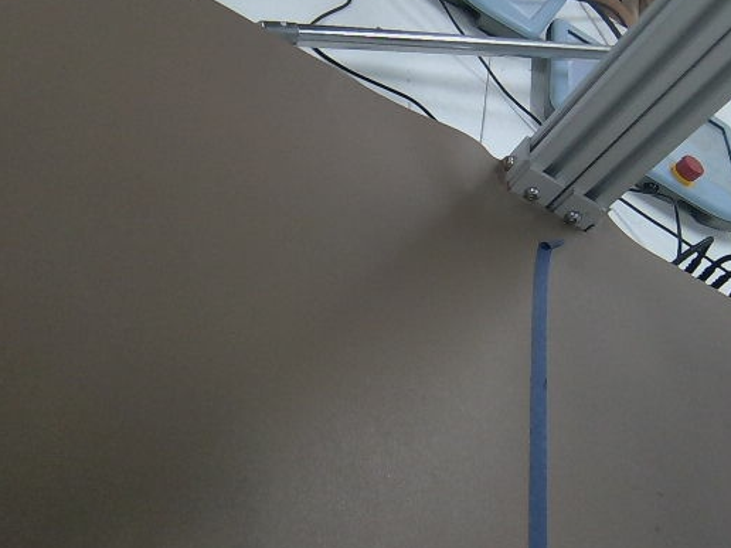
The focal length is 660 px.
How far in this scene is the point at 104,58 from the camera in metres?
0.351

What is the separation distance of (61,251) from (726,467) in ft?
1.298

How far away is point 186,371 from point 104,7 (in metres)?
0.225

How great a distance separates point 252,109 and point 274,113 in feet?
0.043

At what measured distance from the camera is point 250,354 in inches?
11.54

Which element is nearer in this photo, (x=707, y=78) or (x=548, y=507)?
(x=548, y=507)

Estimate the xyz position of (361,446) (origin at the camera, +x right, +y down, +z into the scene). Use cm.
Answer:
(-0.2, 7.7, 29.3)

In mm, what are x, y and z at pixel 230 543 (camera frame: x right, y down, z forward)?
(-51, 101, 243)

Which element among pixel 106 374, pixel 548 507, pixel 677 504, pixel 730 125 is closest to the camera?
pixel 106 374

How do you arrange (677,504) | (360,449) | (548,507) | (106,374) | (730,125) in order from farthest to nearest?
(730,125)
(677,504)
(548,507)
(360,449)
(106,374)

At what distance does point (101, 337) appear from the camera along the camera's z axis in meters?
0.265

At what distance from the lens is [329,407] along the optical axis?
11.66 inches

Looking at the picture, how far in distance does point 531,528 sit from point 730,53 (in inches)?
10.88

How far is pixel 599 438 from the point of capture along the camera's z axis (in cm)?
36.7

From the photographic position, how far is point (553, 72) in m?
0.787

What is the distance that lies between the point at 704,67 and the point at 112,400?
352 millimetres

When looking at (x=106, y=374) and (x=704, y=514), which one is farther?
(x=704, y=514)

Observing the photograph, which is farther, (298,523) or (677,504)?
(677,504)

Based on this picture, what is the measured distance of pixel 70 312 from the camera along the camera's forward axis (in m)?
0.265

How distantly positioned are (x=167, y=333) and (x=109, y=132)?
4.46 inches

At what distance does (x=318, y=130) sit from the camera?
1.310 feet

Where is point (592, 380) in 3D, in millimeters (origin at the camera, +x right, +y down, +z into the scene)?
(135, 63, 391)

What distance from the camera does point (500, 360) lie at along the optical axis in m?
0.364
